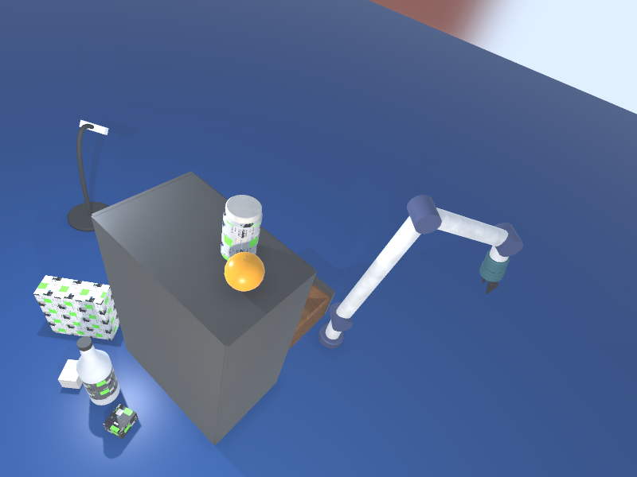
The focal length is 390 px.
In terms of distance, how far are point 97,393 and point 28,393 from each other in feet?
0.71

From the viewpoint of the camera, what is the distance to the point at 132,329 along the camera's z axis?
1.04 meters

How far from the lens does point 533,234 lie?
2141 mm

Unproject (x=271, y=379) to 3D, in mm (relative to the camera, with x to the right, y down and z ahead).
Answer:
(-141, 421, 1153)

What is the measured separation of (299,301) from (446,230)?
0.43 metres

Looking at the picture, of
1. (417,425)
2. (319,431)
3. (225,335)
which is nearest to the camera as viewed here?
(225,335)

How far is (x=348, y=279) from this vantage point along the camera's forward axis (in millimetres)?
1615

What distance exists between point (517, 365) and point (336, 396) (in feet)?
2.51

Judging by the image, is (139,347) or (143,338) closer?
(143,338)

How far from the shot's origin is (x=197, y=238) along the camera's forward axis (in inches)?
32.31

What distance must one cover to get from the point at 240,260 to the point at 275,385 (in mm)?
681

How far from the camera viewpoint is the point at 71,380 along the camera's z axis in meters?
1.07

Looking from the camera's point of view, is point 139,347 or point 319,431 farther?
point 319,431

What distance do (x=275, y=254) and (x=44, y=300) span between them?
28.26 inches

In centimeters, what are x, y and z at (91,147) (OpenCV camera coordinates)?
(-105.6, -42.5, 180.2)

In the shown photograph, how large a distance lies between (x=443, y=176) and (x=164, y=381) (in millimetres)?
1885

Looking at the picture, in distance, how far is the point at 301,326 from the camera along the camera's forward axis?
3.650ft

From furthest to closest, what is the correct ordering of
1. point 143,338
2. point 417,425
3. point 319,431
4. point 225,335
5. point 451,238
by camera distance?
1. point 451,238
2. point 417,425
3. point 319,431
4. point 143,338
5. point 225,335

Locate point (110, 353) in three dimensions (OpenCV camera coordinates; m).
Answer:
(-0.643, 0.356, 1.195)

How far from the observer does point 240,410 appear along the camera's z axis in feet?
3.51

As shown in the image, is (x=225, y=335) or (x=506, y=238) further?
(x=506, y=238)

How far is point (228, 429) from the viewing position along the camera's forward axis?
1108mm

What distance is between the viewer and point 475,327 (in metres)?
1.59
